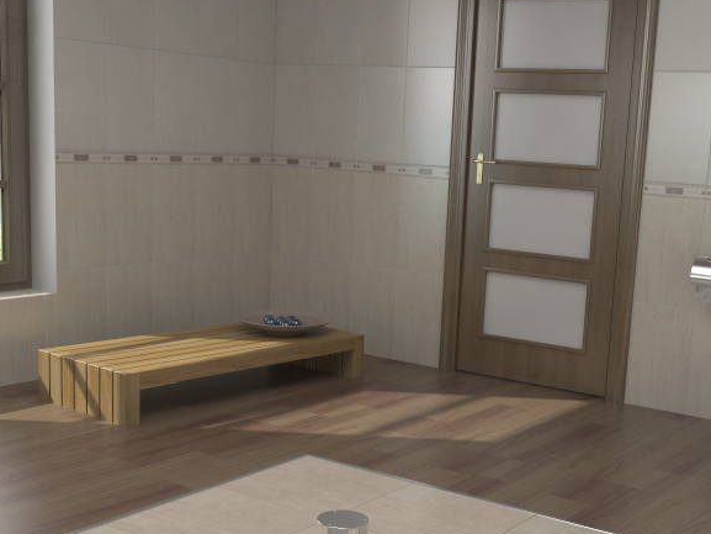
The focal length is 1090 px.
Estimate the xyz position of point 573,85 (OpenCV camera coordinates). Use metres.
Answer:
(1.05, -0.87, 5.26)

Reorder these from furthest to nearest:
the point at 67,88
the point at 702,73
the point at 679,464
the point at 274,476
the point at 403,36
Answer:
the point at 403,36, the point at 67,88, the point at 702,73, the point at 679,464, the point at 274,476

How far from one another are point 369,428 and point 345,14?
8.20 feet

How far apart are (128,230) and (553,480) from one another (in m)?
2.67

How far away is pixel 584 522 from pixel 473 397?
66.7 inches

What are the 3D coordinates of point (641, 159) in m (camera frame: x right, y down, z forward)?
(1.33, -0.50, 5.04)

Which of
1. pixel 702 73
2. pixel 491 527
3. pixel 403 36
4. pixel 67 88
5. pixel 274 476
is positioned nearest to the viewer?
pixel 491 527

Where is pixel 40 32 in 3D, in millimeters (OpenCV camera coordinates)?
(-1436, -1065, 5210)

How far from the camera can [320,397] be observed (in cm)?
510

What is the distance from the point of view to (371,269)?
605 centimetres

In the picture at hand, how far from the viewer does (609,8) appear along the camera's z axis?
16.8 feet

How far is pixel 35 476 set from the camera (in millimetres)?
3839

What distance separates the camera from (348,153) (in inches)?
240

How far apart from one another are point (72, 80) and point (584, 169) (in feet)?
8.03

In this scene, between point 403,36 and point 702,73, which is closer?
point 702,73

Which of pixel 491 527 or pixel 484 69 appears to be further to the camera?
pixel 484 69

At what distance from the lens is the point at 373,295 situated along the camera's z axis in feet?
19.9

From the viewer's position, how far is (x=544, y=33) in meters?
5.36

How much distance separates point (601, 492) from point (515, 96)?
2.33 m

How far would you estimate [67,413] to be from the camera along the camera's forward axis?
15.3 ft

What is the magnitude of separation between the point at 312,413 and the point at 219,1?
2.40 meters

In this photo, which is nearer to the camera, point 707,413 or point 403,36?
point 707,413

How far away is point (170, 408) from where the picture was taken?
15.8 feet
